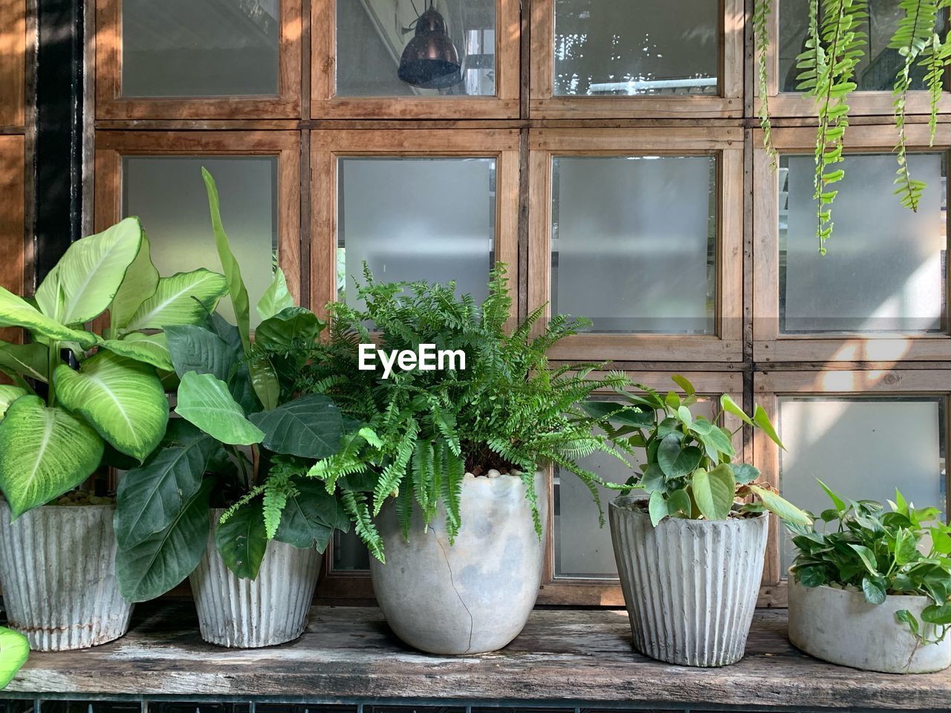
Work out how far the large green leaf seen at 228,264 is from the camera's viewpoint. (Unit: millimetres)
1480
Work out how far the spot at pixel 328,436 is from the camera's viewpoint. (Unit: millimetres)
1402
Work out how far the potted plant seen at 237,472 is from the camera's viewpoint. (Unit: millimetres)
1561
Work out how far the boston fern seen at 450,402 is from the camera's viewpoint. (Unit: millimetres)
1462
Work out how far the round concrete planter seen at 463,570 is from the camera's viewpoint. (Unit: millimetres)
1450
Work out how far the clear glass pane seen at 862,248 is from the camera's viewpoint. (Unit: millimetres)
1811
